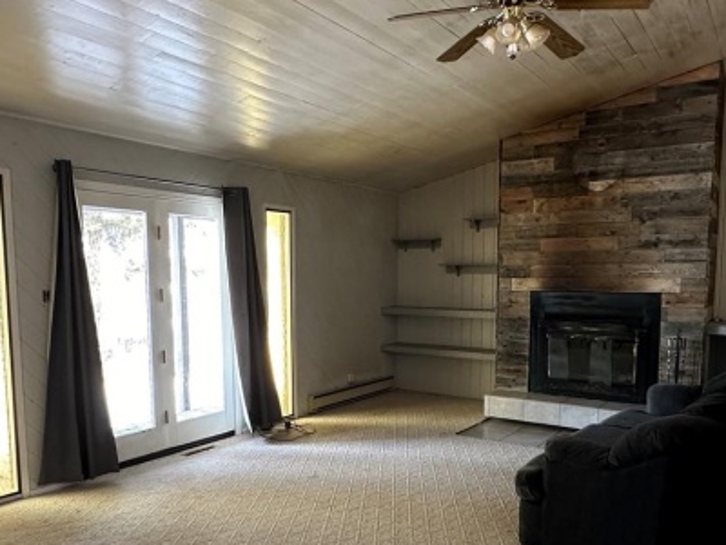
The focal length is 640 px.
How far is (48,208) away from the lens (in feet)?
13.9

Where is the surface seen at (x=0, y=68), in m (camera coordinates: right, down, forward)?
(-1.83, -1.01, 3.36)

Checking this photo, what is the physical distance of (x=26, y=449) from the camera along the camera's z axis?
409cm

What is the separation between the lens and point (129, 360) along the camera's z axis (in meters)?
4.80

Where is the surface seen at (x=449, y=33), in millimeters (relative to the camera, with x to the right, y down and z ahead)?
(485, -1328, 3804)

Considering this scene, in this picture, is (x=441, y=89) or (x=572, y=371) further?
(x=572, y=371)

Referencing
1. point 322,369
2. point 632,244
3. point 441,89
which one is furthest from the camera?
point 322,369

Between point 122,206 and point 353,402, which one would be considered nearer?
point 122,206

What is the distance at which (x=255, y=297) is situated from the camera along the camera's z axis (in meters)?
5.65

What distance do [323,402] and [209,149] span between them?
2.83 m

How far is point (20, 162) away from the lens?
412 centimetres

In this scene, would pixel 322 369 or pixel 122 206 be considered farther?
pixel 322 369

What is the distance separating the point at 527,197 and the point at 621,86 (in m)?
1.20

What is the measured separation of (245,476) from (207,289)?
1710 millimetres

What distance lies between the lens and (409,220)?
772 cm

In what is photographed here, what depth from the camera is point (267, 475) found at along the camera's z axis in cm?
454

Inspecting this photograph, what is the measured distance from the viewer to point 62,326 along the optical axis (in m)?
4.19

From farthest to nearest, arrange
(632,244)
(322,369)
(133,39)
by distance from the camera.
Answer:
(322,369)
(632,244)
(133,39)

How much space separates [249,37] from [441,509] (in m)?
2.87

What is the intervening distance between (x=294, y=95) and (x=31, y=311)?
219cm

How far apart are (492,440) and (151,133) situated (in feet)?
11.9

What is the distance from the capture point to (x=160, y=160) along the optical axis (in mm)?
5044

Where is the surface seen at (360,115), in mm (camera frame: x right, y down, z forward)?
(-25, -1140, 4936)
